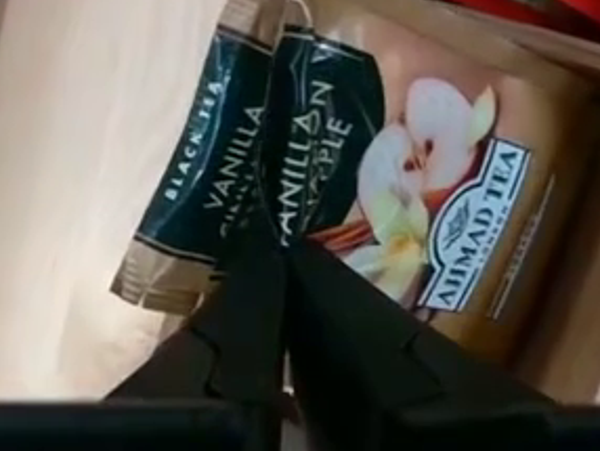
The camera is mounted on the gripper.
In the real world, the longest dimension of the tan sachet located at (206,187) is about 5.6 cm.
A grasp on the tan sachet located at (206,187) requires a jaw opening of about 1.4 cm.
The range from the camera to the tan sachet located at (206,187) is 11.6 cm.
